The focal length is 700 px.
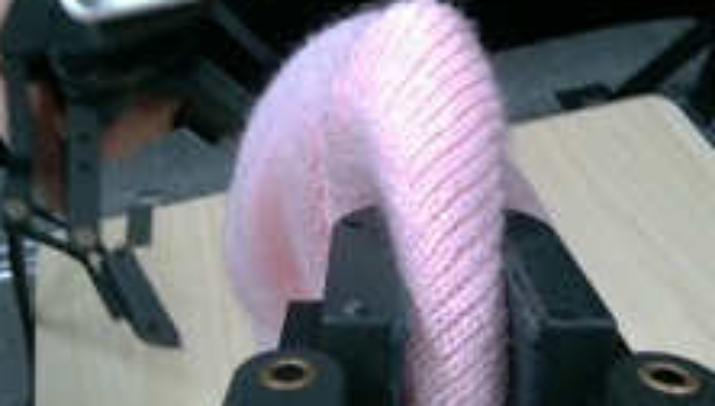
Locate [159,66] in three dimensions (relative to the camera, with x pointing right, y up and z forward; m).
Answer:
(-0.069, 0.048, 0.246)

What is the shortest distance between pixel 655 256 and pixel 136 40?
1.517 ft

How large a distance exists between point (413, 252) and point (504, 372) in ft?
0.06

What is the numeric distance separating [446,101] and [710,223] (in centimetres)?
56.7

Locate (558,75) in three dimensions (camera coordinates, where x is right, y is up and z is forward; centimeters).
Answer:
(47.0, 29.7, 163.0)

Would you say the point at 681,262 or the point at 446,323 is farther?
the point at 681,262

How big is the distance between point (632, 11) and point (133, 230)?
122.5 cm

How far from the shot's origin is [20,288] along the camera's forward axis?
1.878 ft

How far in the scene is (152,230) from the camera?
23.49 inches

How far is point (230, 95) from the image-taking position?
0.854 feet

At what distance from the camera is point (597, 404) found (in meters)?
0.07

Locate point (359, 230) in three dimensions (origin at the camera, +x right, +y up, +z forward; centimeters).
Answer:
(0.0, -0.4, 9.8)

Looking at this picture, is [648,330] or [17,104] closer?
[17,104]

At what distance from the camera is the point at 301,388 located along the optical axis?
0.07m

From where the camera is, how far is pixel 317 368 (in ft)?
0.23

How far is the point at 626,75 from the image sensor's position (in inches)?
63.81

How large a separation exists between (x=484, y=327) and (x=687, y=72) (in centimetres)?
178.6

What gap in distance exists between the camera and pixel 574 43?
5.566 feet

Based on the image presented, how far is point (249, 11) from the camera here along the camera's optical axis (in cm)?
122.2

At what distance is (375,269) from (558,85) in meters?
1.62

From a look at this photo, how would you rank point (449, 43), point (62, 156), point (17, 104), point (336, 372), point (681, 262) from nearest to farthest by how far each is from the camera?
point (336, 372) < point (449, 43) < point (17, 104) < point (62, 156) < point (681, 262)

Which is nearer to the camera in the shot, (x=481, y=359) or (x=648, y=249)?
(x=481, y=359)

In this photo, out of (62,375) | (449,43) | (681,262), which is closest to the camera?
(449,43)
